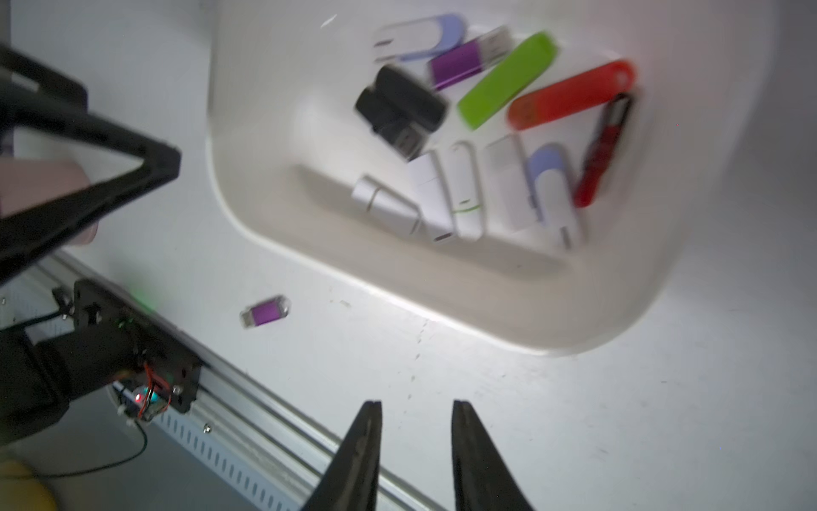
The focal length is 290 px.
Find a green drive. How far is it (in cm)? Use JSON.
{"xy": [509, 79], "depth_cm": 16.7}
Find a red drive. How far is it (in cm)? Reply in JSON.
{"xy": [570, 95], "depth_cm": 15.9}
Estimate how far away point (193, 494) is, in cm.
34.3
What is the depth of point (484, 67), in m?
0.174
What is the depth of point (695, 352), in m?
0.165
